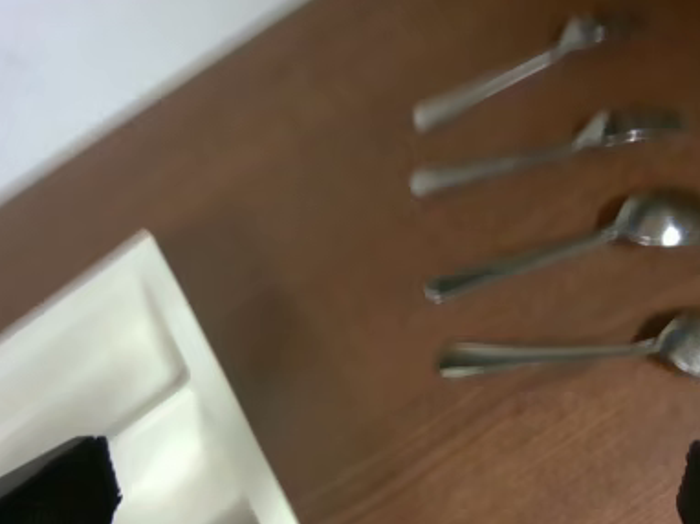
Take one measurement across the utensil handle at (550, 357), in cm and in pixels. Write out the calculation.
Physical span ≈ 10.7 cm
Edge pixels: (440, 360), (629, 356)
Apparent span = √((629 − 440)² + (360 − 356)²) = 189 px
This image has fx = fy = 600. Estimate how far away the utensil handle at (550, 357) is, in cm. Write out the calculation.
Depth = focal length × physical span / apparent span = 600 × 10.7 / 189 = 34.0 cm
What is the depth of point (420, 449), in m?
0.340
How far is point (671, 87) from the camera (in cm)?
39.8
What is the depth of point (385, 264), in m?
0.395
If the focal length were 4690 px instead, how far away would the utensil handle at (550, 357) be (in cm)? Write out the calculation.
Depth = focal length × physical span / apparent span = 4690 × 10.7 / 189 = 265.5 cm
